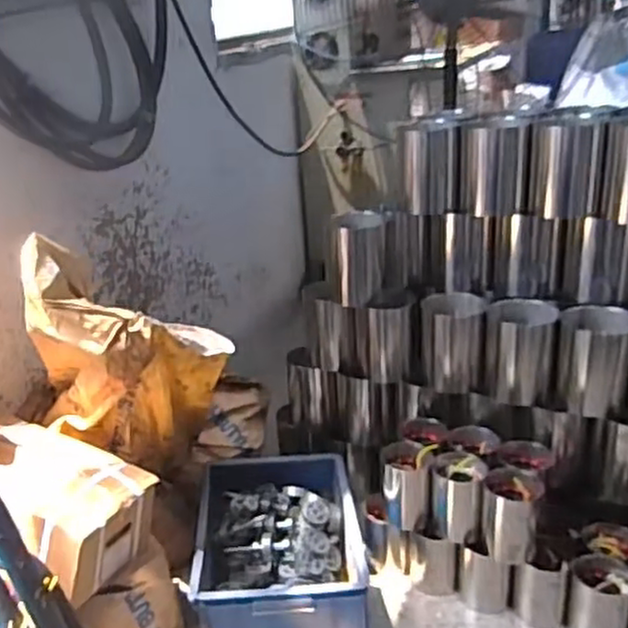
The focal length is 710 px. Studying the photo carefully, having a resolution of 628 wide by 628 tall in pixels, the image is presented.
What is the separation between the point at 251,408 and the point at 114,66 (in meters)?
0.803

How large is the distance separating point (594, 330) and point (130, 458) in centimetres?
84.6

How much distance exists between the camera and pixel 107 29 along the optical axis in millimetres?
1463

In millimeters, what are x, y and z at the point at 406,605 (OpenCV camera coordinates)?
(158, 514, 1298)

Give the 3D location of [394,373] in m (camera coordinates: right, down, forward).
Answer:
(0.153, 0.119, 1.458)

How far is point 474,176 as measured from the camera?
1.375 meters

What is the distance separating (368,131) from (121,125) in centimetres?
103.5

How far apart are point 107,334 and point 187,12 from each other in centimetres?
107.2

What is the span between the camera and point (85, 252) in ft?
5.056

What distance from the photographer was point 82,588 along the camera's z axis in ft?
3.325

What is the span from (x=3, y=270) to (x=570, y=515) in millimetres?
1153

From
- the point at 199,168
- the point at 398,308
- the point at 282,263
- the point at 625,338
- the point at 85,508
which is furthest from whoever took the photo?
the point at 282,263

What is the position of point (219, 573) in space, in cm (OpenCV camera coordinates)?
(-17.7, 47.8, 130.2)

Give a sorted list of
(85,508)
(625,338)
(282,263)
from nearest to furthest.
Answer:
(85,508) < (625,338) < (282,263)

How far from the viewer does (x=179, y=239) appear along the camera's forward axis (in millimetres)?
1909

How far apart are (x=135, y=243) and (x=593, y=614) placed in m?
1.196

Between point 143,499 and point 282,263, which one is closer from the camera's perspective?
point 143,499

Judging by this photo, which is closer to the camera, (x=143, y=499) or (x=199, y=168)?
(x=143, y=499)

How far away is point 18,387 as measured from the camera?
54.71 inches

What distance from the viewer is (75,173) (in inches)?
58.19

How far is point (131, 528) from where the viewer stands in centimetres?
112.5

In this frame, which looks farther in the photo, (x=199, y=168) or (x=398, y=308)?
(x=199, y=168)

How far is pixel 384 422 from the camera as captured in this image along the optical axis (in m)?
1.499
